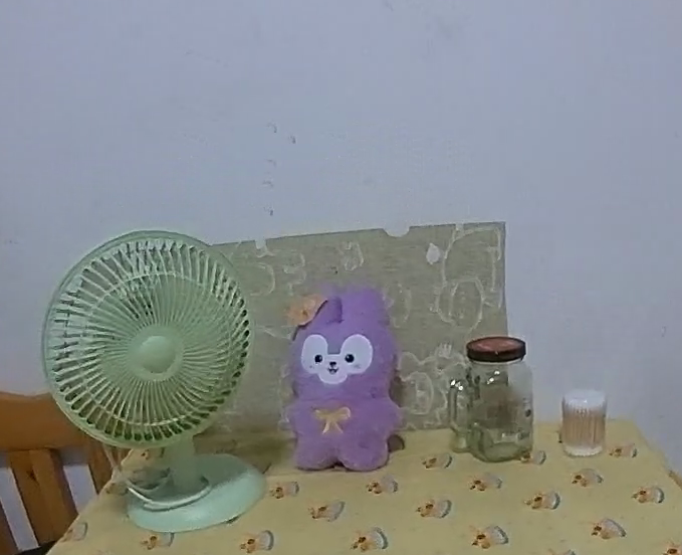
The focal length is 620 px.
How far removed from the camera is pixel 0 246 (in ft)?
2.81

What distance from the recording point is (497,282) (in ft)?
2.62

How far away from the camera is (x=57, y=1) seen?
0.80 metres

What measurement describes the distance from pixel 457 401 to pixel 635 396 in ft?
0.85

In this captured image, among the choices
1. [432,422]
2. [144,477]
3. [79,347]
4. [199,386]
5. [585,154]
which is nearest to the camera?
[79,347]

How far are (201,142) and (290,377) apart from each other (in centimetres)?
34.4

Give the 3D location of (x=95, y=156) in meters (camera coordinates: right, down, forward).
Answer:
(-0.347, -0.182, 0.825)

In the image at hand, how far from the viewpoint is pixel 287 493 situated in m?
0.69

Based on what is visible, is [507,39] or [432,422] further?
[432,422]

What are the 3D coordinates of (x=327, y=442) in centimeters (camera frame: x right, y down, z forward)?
(-1.7, 19.8, 73.0)

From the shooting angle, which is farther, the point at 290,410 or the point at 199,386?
the point at 290,410

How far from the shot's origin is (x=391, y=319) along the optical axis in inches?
32.35

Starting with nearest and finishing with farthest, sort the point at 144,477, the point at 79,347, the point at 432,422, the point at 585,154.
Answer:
the point at 79,347 → the point at 144,477 → the point at 585,154 → the point at 432,422

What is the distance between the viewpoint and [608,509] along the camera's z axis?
0.56 metres

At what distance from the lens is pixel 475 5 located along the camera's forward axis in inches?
29.58

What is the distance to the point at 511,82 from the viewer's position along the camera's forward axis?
76.1 centimetres

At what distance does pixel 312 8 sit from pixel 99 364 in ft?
1.70

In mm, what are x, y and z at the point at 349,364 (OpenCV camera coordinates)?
(9, 104, 741)

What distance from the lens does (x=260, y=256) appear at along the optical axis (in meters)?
0.83

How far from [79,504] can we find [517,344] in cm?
72.6

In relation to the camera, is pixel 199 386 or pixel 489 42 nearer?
pixel 199 386

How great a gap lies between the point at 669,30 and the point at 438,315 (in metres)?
0.52

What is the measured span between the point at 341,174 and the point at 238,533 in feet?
1.50
